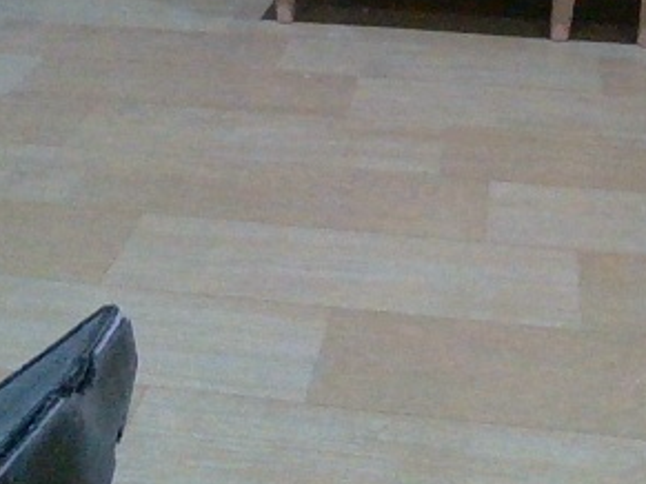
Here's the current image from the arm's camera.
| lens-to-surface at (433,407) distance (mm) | 774 |
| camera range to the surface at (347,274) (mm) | 919 |
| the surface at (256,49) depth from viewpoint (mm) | 1364 |
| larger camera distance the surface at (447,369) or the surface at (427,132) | surface at (427,132) |
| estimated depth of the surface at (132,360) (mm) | 106 |
